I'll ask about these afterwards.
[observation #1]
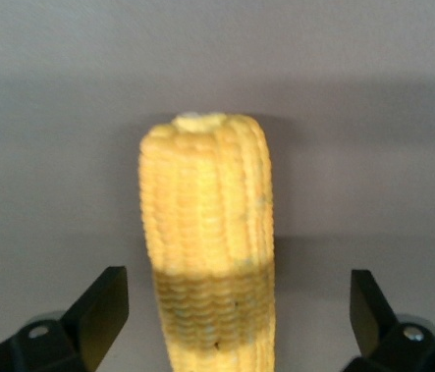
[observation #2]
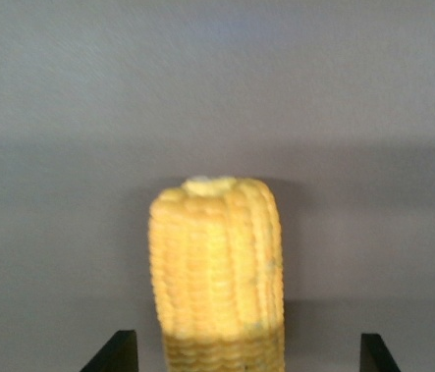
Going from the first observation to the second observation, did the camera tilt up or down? Up.
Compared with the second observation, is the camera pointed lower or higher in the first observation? Lower.
